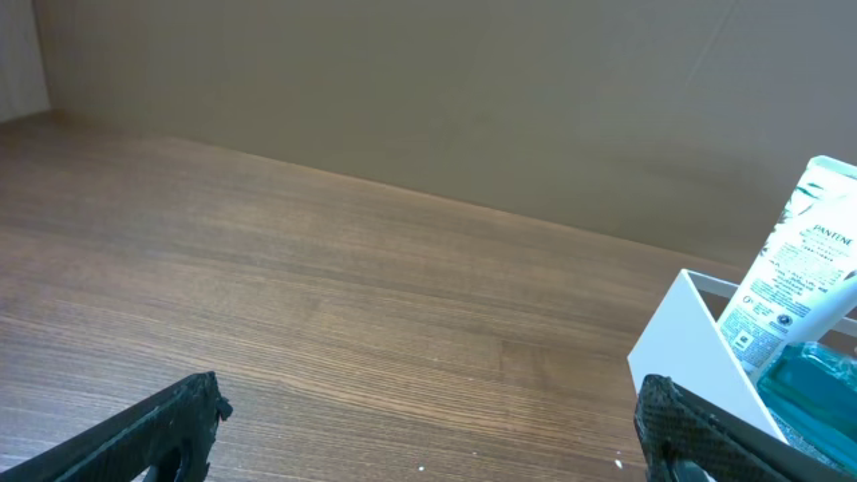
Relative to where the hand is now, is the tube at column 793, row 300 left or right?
right
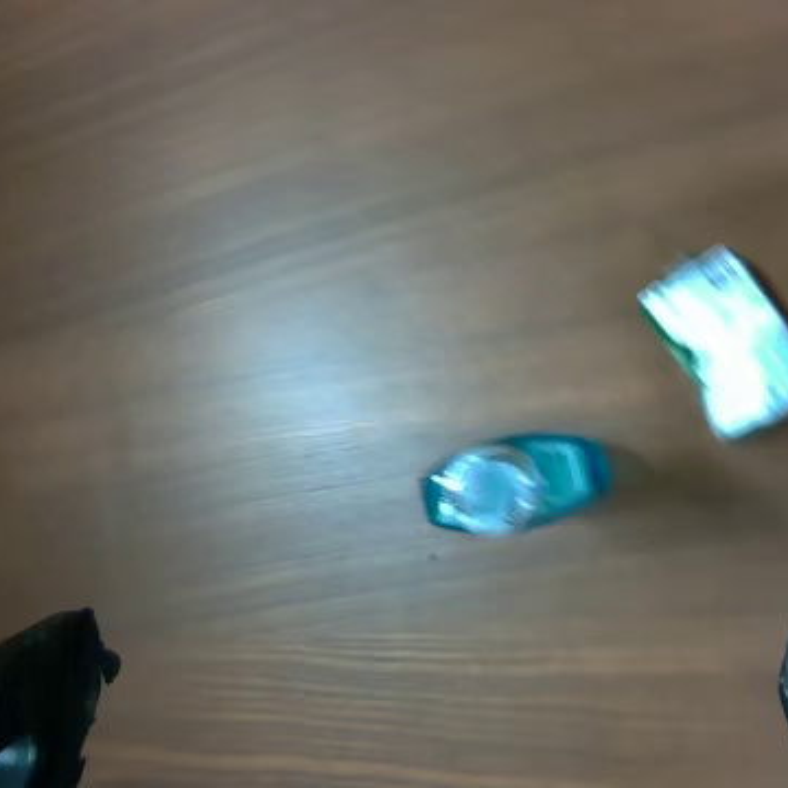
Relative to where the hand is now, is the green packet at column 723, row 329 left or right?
right
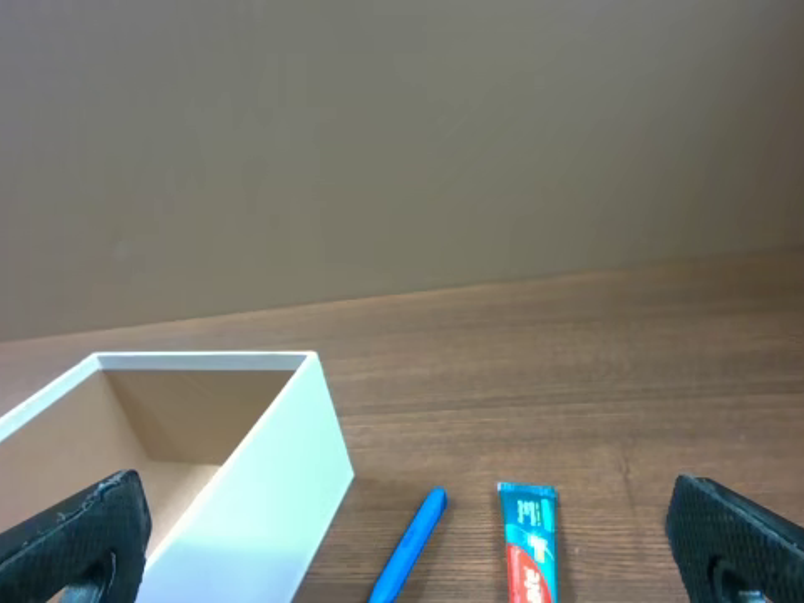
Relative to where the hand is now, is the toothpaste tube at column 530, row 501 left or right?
right
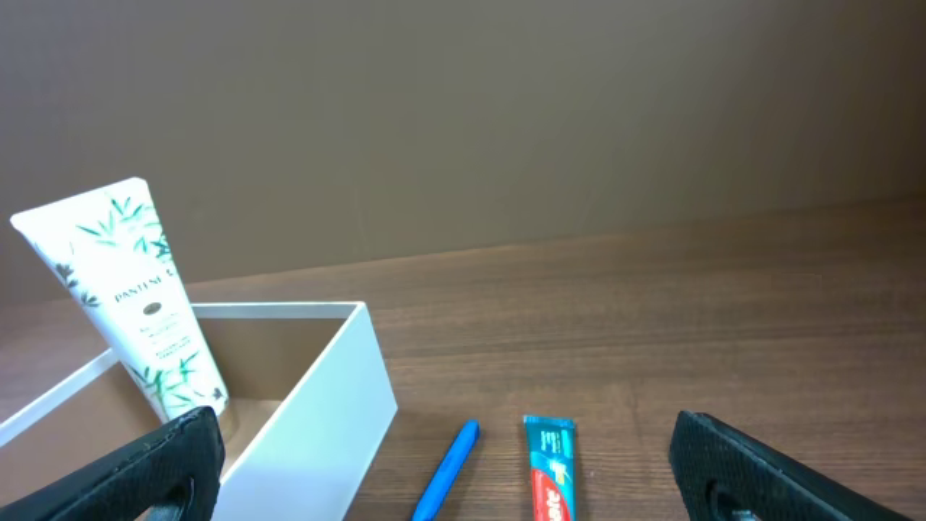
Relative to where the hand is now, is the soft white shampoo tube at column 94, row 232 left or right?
left
